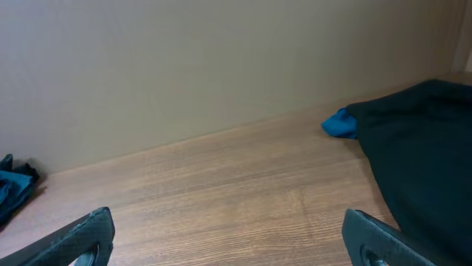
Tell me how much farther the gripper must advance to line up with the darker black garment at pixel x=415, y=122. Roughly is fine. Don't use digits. Twenty-nine centimetres.
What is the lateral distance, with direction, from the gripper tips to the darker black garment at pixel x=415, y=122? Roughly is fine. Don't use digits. Right: twenty-nine centimetres.
